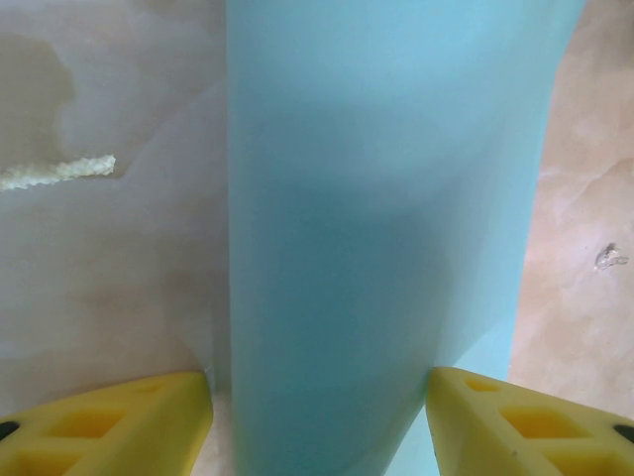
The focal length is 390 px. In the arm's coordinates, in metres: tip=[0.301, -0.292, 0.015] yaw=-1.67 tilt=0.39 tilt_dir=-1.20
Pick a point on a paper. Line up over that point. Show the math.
Paper: at (376, 248)
Spot straight below the gripper: (314, 383)
Gap right in the image ≈ 0.014 m
Gap up in the image ≈ 0.034 m
Image right, in the arm's axes = (cos(yaw), sin(yaw)) = (cos(-1.67), sin(-1.67)) = (-0.099, -0.995)
Image up, in the arm's axes = (-sin(yaw), cos(yaw)) = (0.995, -0.099)
Move = gap right × image right + gap up × image up = 0.014 × (-0.099, -0.995) + 0.034 × (0.995, -0.099) = (0.032, -0.017) m
New position = tip + move = (0.301, -0.292) + (0.032, -0.017) = (0.333, -0.309) m
Distance to move = √(0.032² + (-0.017)²) = 0.036 m
Lined up before moving (within 0.02 m)? 0.036 ≥ 0.02, so no
